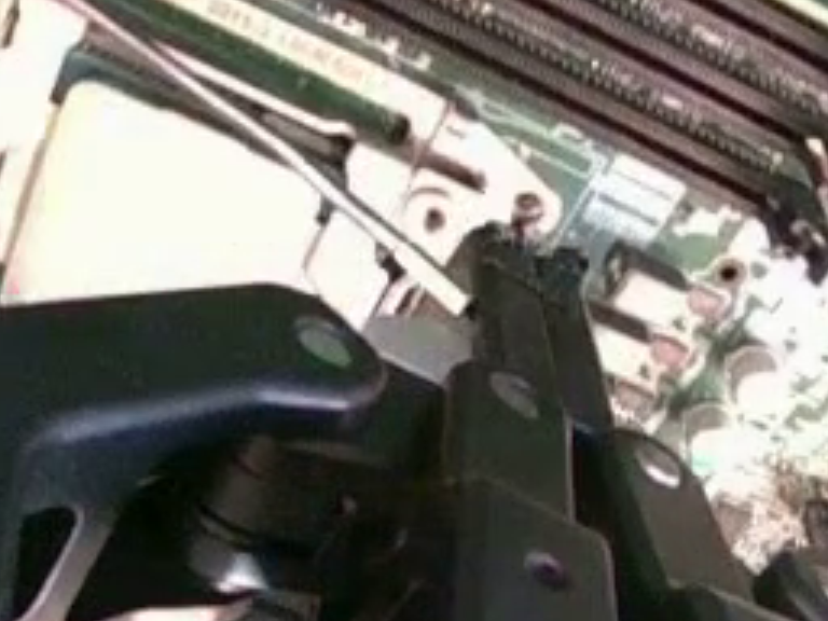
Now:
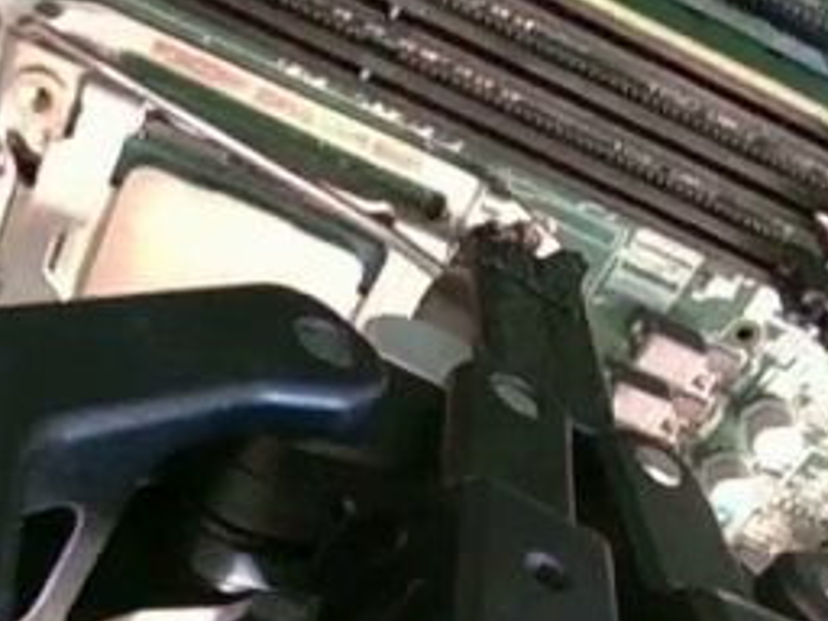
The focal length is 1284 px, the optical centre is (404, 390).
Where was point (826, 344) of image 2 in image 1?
[815, 279]
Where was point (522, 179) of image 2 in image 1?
[492, 100]
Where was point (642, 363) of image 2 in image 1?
[619, 303]
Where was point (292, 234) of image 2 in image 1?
[246, 157]
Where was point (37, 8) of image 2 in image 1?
out of view
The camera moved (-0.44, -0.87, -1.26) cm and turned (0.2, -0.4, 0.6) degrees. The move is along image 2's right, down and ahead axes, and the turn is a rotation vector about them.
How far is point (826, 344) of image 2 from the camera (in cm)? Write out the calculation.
Same point in image 1: (815, 279)
Lens distortion: small
With the camera's turn undone = (815, 279) rotated by (-0.2, 0.4, -0.6) degrees = (824, 279)
Disparity in y = 279 - 344 = -65 px
Pixels from centre = 279 - 390 = -111 px
Depth = (focal length * move down - pixels from centre * move ahead) / disparity = (1284 * (-0.87) - (-111) * (-1.26)) / (-65) = (-1117.08 - 139.86) / (-65) = -1256.94 / (-65) = 19.3 cm
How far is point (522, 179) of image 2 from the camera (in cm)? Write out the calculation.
Same point in image 1: (492, 100)
Lens distortion: small
With the camera's turn undone = (492, 100) rotated by (-0.2, 0.4, -0.6) degrees = (498, 104)
Disparity in y = 104 - 179 = -75 px
Pixels from centre = 104 - 390 = -286 px
Depth = (focal length * move down - pixels from centre * move ahead) / disparity = (1284 * (-0.87) - (-286) * (-1.26)) / (-75) = (-1117.08 - 360.36) / (-75) = -1477.44 / (-75) = 19.7 cm
